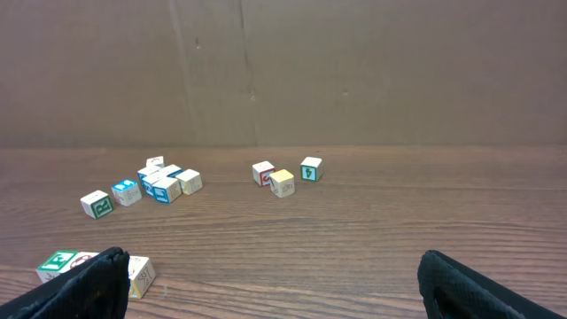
> Tell me if the brown cardboard wall at (355, 72) is beyond 0.3 meters from the camera.
yes
> Tell me if point (229, 82) is beyond 0.45 meters from the camera.
yes
> Tell me if point (266, 128) is beyond 1 meter from the camera.
no
